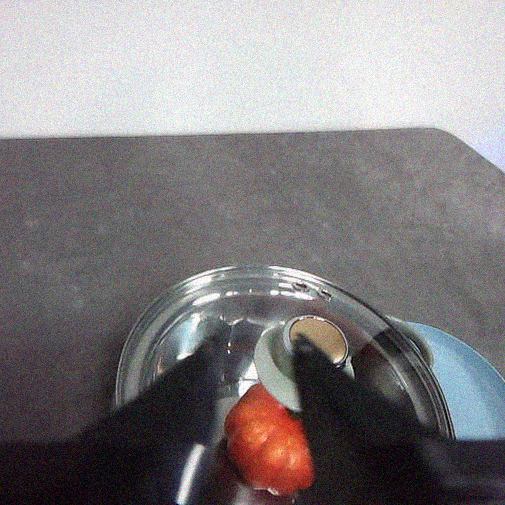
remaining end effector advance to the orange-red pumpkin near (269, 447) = 15.0 cm
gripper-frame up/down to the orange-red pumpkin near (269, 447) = 17.2 cm down
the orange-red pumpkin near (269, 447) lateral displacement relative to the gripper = 0.9 cm right
